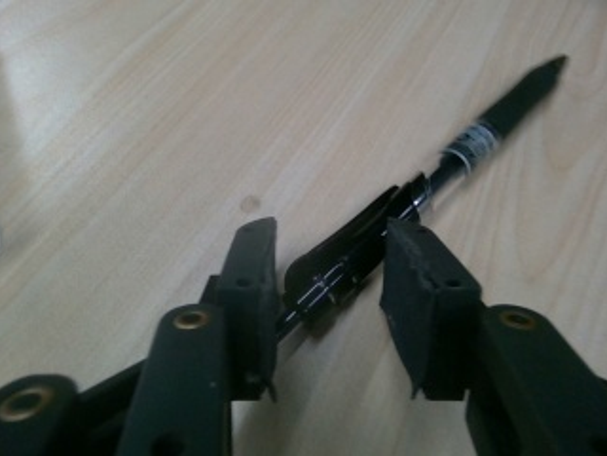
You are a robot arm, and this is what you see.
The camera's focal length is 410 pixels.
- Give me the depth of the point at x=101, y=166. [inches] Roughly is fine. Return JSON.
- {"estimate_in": 5}
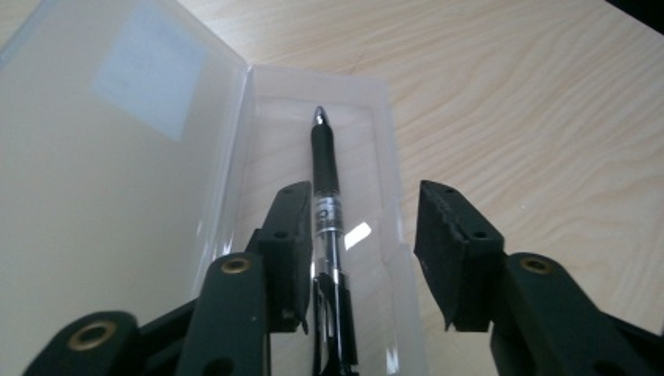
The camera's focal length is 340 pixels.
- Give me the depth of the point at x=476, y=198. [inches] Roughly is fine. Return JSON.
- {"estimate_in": 7}
